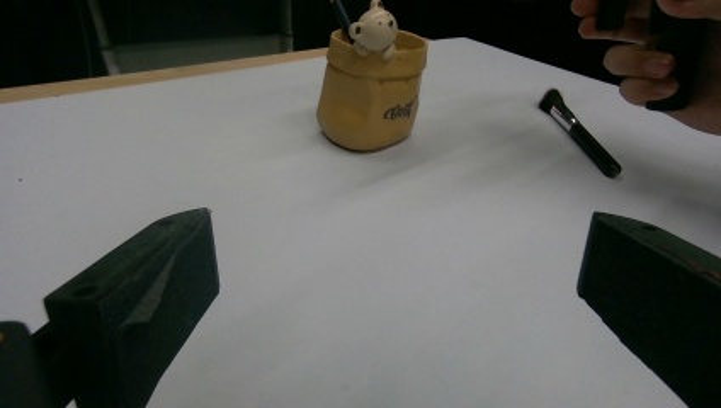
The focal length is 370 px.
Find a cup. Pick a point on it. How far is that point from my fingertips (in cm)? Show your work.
Where the fingertips would meet: pixel (392, 229), depth ≈ 11.4 cm
Cup: pixel (366, 111), depth ≈ 27.2 cm
Ahead = object depth − fingertip depth = 27.2 − 11.4 = 15.8 cm
Right of the fingertips ≈ -0.6 cm
Down from the fingertips ≈ -7.6 cm
Distance = √(ahead² + right² + down²) = √(15.8² + (-0.6)² + (-7.6)²) = 17.5 cm
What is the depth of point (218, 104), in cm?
34.6
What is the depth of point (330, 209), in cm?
23.6
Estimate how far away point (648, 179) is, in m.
0.304
